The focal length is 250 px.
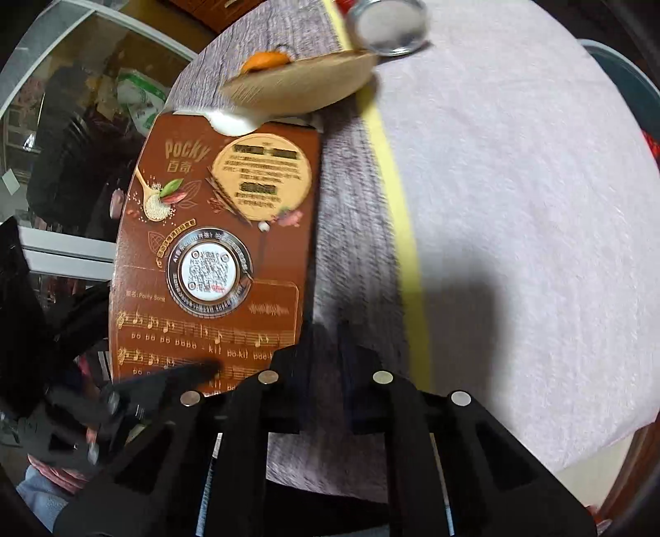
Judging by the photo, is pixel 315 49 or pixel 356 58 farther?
pixel 315 49

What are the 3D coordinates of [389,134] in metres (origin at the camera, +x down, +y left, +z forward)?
(-0.075, -0.036, 0.127)

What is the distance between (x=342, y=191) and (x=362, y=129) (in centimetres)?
4.3

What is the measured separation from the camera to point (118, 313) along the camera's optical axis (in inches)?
3.46

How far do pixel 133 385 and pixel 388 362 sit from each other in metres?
0.116

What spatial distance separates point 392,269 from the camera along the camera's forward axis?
120 millimetres

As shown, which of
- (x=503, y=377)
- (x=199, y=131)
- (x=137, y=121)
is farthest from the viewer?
(x=137, y=121)

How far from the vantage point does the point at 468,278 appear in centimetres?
10.2

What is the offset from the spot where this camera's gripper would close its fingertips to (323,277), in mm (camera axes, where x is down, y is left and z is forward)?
(-31, 3, 9)

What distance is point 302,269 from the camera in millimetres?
118

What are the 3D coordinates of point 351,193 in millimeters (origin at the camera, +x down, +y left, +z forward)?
(-40, -14, 136)

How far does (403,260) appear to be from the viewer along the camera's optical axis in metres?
0.118

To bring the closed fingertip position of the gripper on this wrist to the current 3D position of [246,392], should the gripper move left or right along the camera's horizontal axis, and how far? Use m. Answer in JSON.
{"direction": "left", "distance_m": 0.025}

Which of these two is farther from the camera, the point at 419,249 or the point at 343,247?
the point at 343,247

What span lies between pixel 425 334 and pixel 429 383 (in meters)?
0.025

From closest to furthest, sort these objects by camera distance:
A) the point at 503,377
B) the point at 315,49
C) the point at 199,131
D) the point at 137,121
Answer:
the point at 503,377
the point at 199,131
the point at 315,49
the point at 137,121

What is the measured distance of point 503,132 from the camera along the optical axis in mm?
95

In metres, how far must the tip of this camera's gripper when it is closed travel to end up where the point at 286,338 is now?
0.027

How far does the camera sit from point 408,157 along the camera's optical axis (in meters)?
0.121

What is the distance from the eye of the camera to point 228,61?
9.76 inches

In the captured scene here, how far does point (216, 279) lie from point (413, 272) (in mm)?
91

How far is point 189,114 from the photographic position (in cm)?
10.9

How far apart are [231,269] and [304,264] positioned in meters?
0.034

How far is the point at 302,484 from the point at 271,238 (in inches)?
6.47

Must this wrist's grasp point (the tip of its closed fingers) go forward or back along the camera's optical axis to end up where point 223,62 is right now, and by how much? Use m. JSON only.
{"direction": "forward", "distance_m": 0.128}

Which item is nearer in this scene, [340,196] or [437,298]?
[437,298]

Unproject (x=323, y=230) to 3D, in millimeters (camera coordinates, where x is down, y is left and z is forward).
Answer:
(-20, 2, 142)
